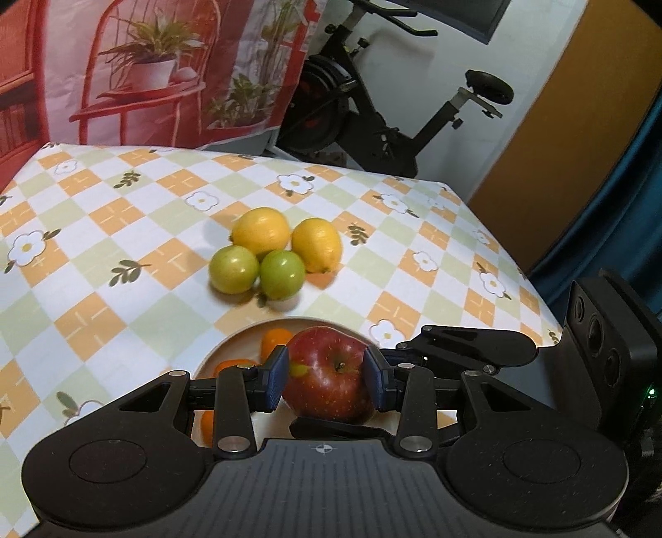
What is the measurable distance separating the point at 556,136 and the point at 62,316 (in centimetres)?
110.4

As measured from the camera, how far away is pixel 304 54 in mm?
1044

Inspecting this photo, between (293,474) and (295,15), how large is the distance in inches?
50.61

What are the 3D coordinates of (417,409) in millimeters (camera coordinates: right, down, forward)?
(25, 35, 75)

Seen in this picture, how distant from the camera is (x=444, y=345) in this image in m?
0.20

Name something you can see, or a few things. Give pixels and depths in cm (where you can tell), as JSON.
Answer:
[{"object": "table", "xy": [104, 248], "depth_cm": 26.9}, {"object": "beige plate", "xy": [236, 339], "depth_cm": 23.7}, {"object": "printed backdrop", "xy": [166, 70], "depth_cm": 62.6}, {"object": "red apple", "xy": [329, 375], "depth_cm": 14.9}, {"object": "exercise bike", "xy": [381, 138]}]

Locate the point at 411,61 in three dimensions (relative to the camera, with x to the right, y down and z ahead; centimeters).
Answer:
(41.6, -105.0, 117.3)

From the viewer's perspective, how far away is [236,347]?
238mm

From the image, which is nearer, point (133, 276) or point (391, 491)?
point (391, 491)

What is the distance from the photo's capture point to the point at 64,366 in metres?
0.18

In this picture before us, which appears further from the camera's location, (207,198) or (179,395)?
(207,198)

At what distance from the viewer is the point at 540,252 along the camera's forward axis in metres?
0.84

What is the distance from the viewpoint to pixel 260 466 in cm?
5.3

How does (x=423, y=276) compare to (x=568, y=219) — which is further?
(x=568, y=219)

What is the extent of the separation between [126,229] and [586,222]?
1117 millimetres

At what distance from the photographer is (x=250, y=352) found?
0.25 metres

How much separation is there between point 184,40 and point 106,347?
83.8cm

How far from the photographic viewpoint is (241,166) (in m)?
0.46
